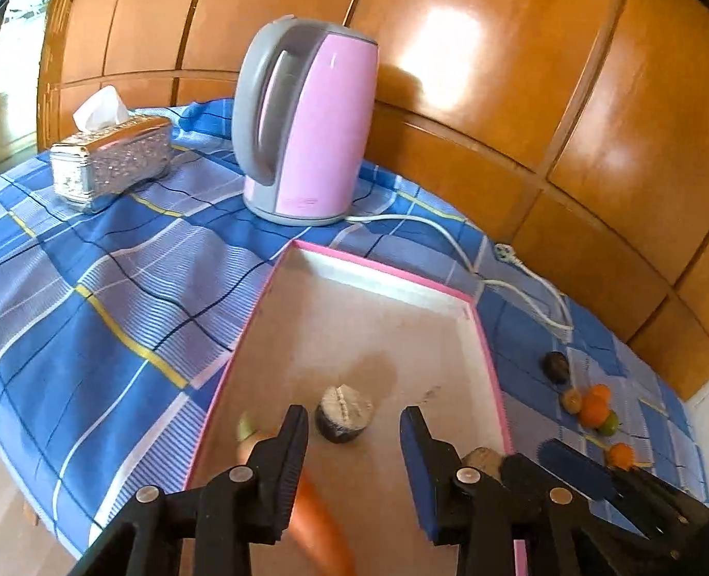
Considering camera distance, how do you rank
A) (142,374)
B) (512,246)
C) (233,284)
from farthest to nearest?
(512,246) > (233,284) > (142,374)

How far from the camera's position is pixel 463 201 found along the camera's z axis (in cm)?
49.7

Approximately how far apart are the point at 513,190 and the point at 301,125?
0.356 meters

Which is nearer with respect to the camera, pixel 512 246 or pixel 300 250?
pixel 300 250

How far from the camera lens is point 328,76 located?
26.5 centimetres

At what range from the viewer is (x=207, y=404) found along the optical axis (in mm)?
164

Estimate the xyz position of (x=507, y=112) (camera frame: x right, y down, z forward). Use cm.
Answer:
(23.5, -28.3, 39.8)

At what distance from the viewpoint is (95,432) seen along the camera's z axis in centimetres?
12.4

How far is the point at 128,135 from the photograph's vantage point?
0.300m

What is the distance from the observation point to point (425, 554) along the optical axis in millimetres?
130

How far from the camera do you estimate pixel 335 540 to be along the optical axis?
0.368ft

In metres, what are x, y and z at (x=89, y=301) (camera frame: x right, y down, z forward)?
(-0.211, 0.002, 0.188)

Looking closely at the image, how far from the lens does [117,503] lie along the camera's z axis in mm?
100

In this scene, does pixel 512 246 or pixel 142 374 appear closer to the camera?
pixel 142 374

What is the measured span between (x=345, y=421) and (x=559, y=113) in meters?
0.523

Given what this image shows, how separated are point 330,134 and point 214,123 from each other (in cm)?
38.1

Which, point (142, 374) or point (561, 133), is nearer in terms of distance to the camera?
point (142, 374)

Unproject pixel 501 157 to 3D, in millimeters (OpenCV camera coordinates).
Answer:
(234, -217, 443)

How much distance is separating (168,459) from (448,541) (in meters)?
0.149

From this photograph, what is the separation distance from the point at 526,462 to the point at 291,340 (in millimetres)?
173

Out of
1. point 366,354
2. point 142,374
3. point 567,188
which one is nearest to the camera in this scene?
point 142,374

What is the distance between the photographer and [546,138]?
1.294 ft

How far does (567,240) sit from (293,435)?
0.552m
